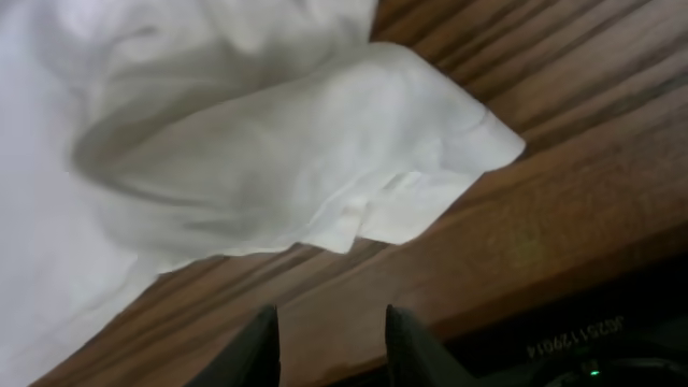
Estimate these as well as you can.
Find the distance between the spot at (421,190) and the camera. 141 millimeters
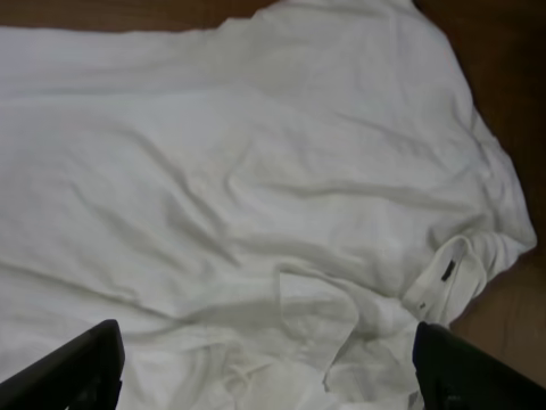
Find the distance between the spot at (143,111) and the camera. 295 millimeters
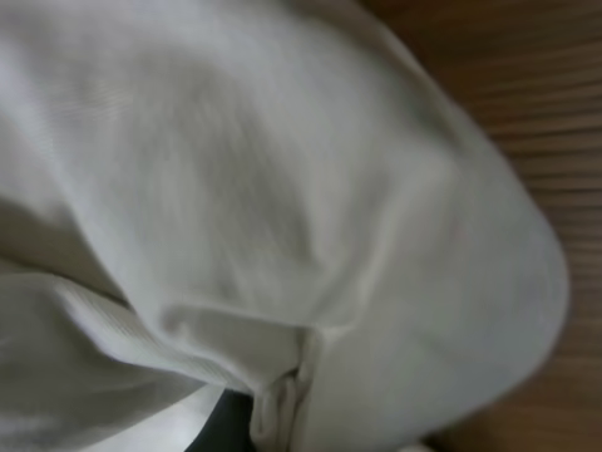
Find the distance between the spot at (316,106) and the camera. 91 millimeters
